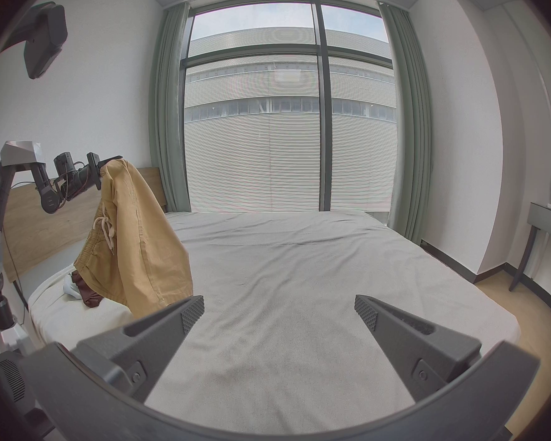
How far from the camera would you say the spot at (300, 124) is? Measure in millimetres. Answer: 1394 millimetres
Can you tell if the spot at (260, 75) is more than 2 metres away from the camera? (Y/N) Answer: N
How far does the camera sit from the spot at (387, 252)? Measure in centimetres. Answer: 68.8 centimetres
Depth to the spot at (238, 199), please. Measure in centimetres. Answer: 160.8 centimetres
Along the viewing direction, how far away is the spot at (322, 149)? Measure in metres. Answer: 1.398 metres
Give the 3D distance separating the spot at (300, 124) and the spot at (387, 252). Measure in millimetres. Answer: 1328 millimetres
